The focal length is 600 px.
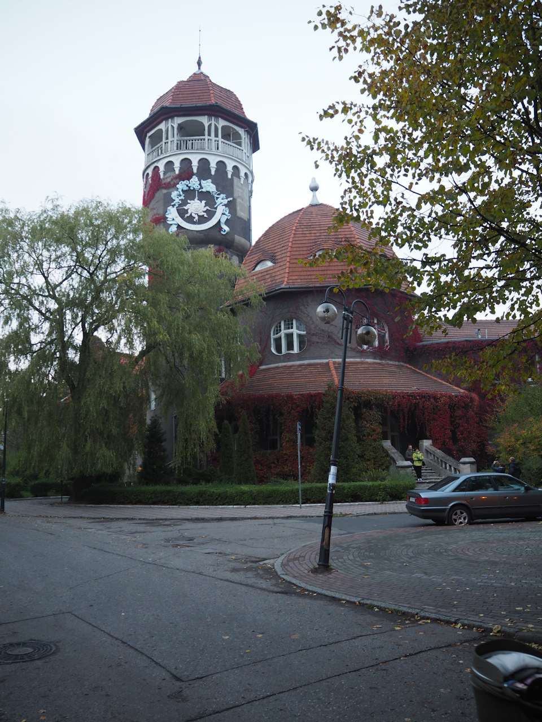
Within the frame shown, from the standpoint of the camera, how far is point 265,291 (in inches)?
1189

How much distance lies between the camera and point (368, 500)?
21.7 metres

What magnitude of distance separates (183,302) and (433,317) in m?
16.6

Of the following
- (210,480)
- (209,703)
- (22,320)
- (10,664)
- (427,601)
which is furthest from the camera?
(210,480)

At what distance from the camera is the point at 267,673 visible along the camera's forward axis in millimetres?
4945

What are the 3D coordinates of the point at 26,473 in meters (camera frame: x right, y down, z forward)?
(-15.23, 7.02, 37.50)

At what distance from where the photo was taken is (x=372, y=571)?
9.41 meters

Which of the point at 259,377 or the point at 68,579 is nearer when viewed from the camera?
the point at 68,579

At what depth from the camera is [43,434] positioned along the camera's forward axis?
71.9ft

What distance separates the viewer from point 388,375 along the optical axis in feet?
92.2

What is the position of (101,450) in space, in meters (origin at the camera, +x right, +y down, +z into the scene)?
(-6.13, 3.25, 21.72)

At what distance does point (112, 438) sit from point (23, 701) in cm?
1880

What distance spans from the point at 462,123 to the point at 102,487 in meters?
21.8

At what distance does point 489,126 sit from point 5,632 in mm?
8112

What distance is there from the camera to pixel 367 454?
25344mm

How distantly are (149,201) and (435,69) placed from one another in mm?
29893

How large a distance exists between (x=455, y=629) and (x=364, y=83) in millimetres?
7890

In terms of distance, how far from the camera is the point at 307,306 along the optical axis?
1182 inches

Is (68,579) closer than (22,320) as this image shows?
Yes

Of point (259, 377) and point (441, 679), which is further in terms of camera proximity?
point (259, 377)

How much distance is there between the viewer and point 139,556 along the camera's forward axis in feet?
36.9

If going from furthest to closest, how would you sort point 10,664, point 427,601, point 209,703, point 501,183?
point 501,183 > point 427,601 > point 10,664 > point 209,703

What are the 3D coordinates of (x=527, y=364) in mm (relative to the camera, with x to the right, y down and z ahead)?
(3869, 55, 9086)
